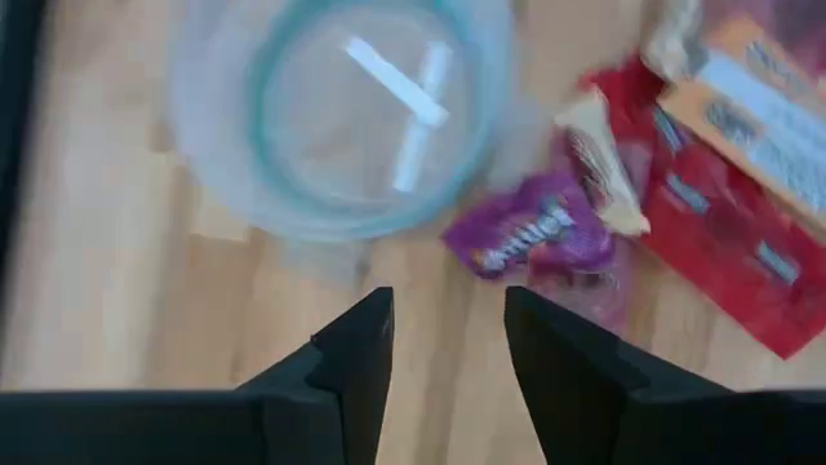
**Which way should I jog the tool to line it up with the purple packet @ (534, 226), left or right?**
right

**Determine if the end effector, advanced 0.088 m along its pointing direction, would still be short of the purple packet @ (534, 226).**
yes

